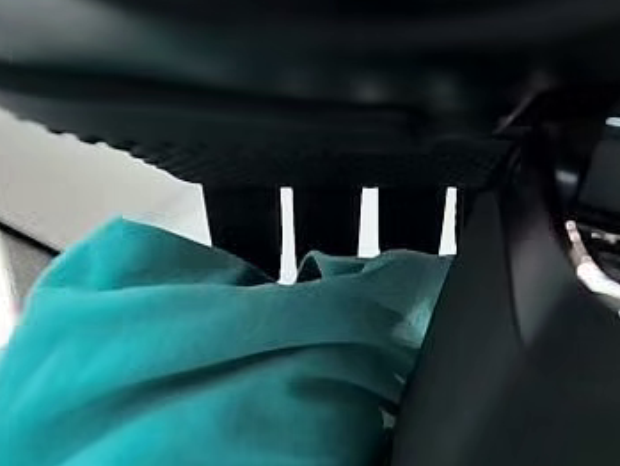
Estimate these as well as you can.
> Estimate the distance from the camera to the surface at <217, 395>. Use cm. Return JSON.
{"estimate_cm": 9.1}
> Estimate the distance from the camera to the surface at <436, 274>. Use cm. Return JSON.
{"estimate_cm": 10.2}
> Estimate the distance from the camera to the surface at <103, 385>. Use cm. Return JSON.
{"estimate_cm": 9.7}
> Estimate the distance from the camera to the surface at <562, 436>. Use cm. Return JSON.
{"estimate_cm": 6.2}
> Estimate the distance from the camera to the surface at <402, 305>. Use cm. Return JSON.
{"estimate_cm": 9.7}
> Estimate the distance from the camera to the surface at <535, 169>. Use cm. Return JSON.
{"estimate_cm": 6.2}
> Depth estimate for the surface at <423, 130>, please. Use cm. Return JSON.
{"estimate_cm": 6.5}
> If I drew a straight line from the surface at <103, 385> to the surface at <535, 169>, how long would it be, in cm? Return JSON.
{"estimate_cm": 7.9}
